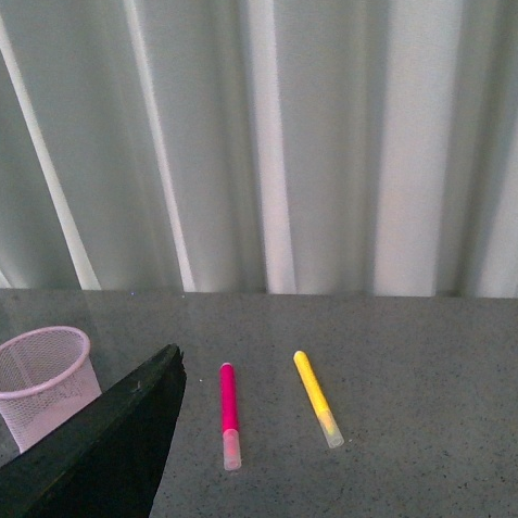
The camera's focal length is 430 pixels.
Does the pink pen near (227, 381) lie on the left-hand or right-hand side of the gripper? Answer in JSON.
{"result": "left"}
find the forward offset of the pink pen from the fingertips along the tool axis
[inches] No need to be exact. Answer in JSON.
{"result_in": 11}
